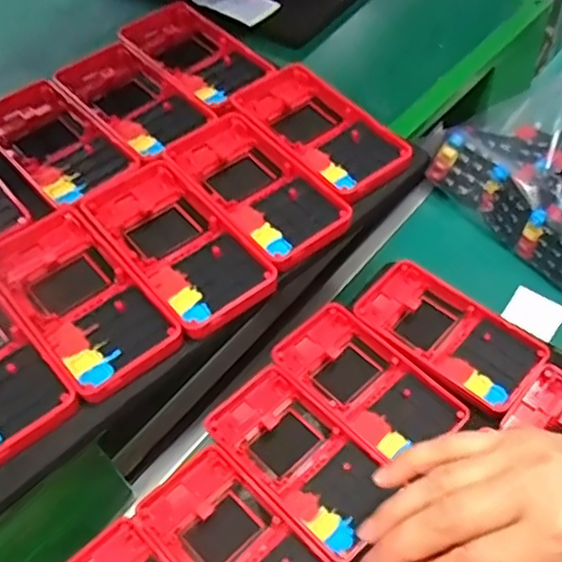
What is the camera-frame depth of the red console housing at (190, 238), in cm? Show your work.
Edge pixels: (125, 177), (242, 313)
True size parallel to the image plane ≈ 10.6 cm
Apparent size = √((242 − 125)² + (313 − 177)²) = 179 px
Focal length ≈ 650 px
Distance from the camera = focal length × true size ÷ apparent size = 650 × 10.6 ÷ 179 = 38.5 cm
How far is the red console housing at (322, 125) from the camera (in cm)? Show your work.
Edge pixels: (263, 77), (388, 181)
True size parallel to the image plane ≈ 10.9 cm
Apparent size = √((388 − 263)² + (181 − 77)²) = 163 px
Distance from the camera = focal length × true size ÷ apparent size = 650 × 10.9 ÷ 163 = 43.5 cm
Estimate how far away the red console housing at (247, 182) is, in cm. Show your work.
Edge pixels: (203, 125), (325, 246)
True size parallel to the image plane ≈ 10.6 cm
Apparent size = √((325 − 203)² + (246 − 125)²) = 172 px
Distance from the camera = focal length × true size ÷ apparent size = 650 × 10.6 ÷ 172 = 40.1 cm
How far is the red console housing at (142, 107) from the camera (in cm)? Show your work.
Edge pixels: (55, 75), (212, 116)
True size parallel to the image plane ≈ 11.4 cm
Apparent size = √((212 − 55)² + (116 − 75)²) = 162 px
Distance from the camera = focal length × true size ÷ apparent size = 650 × 11.4 ÷ 162 = 45.7 cm
